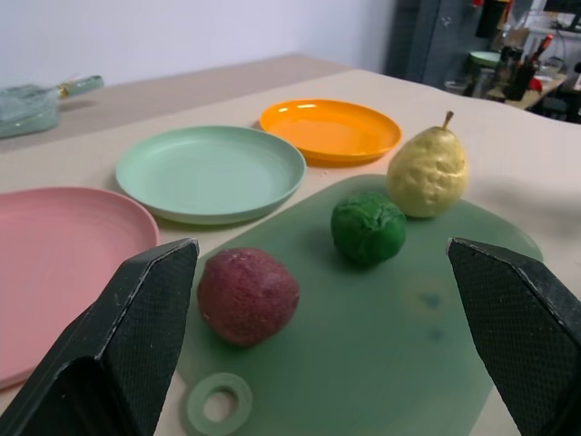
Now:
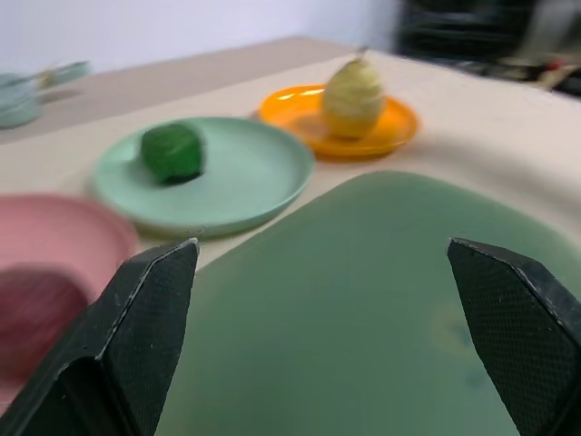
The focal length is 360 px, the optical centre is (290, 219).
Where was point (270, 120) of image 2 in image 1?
[269, 129]
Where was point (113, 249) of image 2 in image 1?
[137, 231]
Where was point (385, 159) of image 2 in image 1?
[370, 164]
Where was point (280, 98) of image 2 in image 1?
[278, 110]
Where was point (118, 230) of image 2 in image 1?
[139, 216]
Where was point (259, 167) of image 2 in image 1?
[258, 169]
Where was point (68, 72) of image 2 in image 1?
[85, 84]
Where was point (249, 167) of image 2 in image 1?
[249, 169]
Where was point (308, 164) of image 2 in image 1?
[301, 168]
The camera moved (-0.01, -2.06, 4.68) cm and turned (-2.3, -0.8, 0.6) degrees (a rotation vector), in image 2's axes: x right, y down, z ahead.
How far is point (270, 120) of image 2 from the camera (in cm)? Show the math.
In image 1: (269, 129)
Lens distortion: small
With the camera's turn undone = (269, 129) rotated by (2.3, 0.8, -0.6) degrees = (273, 114)
Shift in y = 114 - 120 = -6 px, too small to triangulate
Estimated depth ≈ 45.9 cm
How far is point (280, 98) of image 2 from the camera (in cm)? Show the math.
In image 1: (278, 110)
Lens distortion: small
With the camera's turn undone = (278, 110) rotated by (2.3, 0.8, -0.6) degrees = (282, 94)
Shift in y = 94 - 98 = -4 px, too small to triangulate
Estimated depth ≈ 50.0 cm
